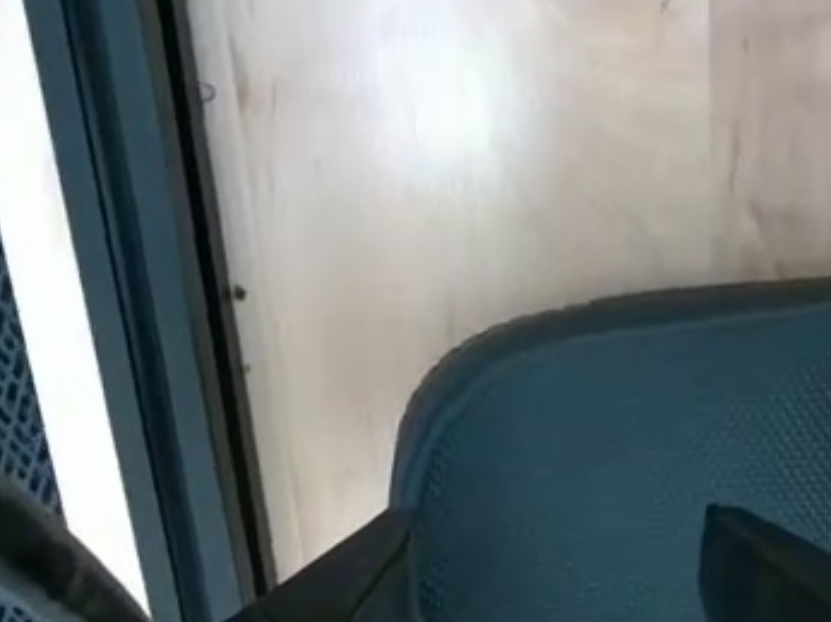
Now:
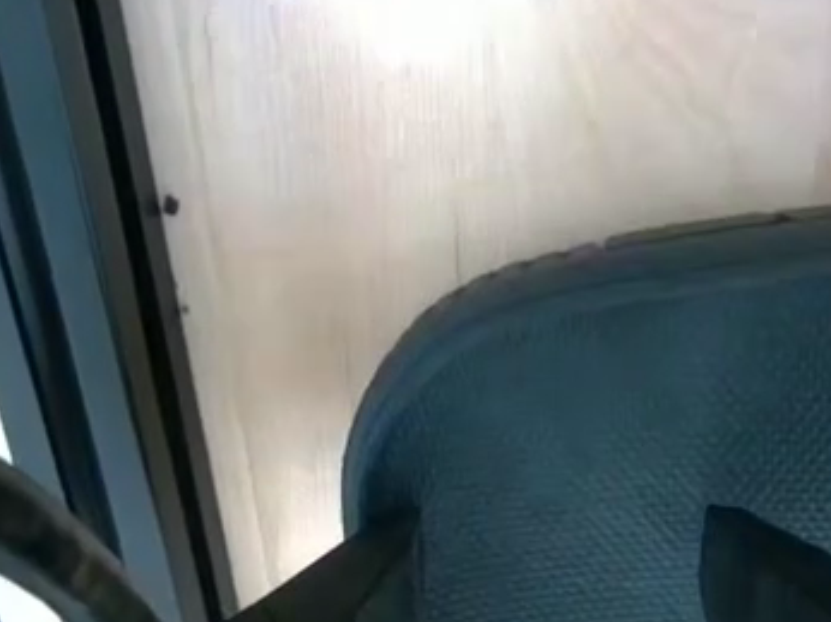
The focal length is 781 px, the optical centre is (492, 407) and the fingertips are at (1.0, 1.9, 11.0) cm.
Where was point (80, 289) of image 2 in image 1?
[179, 352]
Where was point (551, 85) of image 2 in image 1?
[512, 203]
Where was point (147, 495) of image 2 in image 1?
[222, 514]
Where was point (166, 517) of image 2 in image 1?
[232, 532]
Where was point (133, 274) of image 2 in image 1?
[213, 342]
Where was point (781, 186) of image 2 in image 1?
[688, 267]
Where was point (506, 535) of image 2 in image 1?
[514, 533]
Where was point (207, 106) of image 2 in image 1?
[268, 224]
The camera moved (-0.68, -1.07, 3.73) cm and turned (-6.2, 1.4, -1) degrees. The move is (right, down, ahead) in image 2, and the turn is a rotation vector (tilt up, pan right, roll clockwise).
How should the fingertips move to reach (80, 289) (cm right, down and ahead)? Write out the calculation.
In image 1: (179, 352)
Lens distortion: small
Corrected for the turn = (179, 352) rotated by (6.2, -1.4, 1) degrees = (154, 259)
Disparity in x = 154 − 80 = 74 px
Pixels from centre = 154 − 492 = -338 px
Depth = (focal length × move right − pixels from centre × move ahead) ÷ disparity = (781 × (-0.68) − (-338) × 3.73) ÷ 74 = (-531.08 − (-1260.74)) ÷ 74 = 729.66 ÷ 74 = 9.9 cm
Right of the camera = (x − centre x) × depth ÷ focal length = (80 − 492) × 9.9 ÷ 781 = -5.2 cm
Down from the camera = (y − centre y) × depth ÷ focal length = (289 − 407) × 9.9 ÷ 781 = -1.5 cm
From the fingertips = (right, down, depth) − fingertips = (-5.2, -1.5, 9.9) − (1.0, 1.9, 11.0) = (-6.2, -3.4, -1.1) cm
Between the fingers? no
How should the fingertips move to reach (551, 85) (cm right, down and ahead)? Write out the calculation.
In image 1: (512, 203)
Lens distortion: small
Corrected for the turn = (512, 203) rotated by (6.2, -1.4, 1) degrees = (498, 110)
Disparity in x = 498 − 551 = -53 px
Pixels from centre = 498 − 492 = 6 px
Depth = (focal length × move right − pixels from centre × move ahead) ÷ disparity = (781 × (-0.68) − 6 × 3.73) ÷ (-53) = (-531.08 − 22.38) ÷ (-53) = -553.46 ÷ (-53) = 10.4 cm
Right of the camera = (x − centre x) × depth ÷ focal length = (551 − 492) × 10.4 ÷ 781 = 0.8 cm
Down from the camera = (y − centre y) × depth ÷ focal length = (85 − 407) × 10.4 ÷ 781 = -4.3 cm
From the fingertips = (right, down, depth) − fingertips = (0.8, -4.3, 10.4) − (1.0, 1.9, 11.0) = (-0.2, -6.2, -0.6) cm
Between the fingers? no
